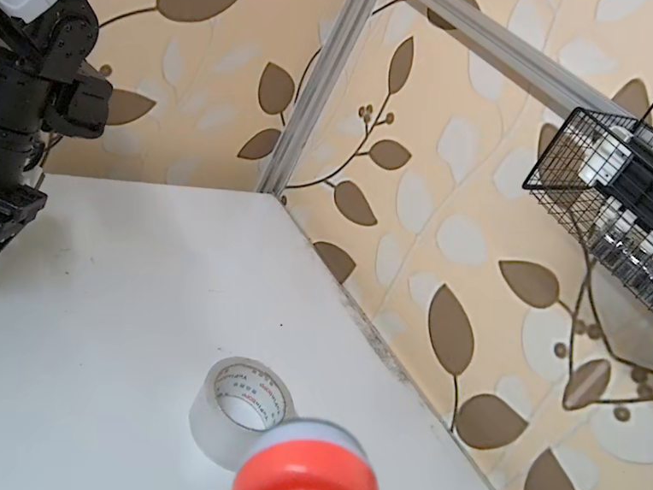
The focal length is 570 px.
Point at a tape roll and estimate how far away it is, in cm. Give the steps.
Pixel: (230, 424)
Endpoints: (197, 443), (273, 374)
Apparent size = √((273 - 197)² + (443 - 374)²) = 103 px
Physical size ≈ 10.4 cm
Depth = focal length · physical size / apparent size = 570 · 10.4 / 103 = 57.6 cm
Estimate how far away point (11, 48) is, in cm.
48.6
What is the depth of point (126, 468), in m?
0.518
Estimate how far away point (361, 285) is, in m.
0.926
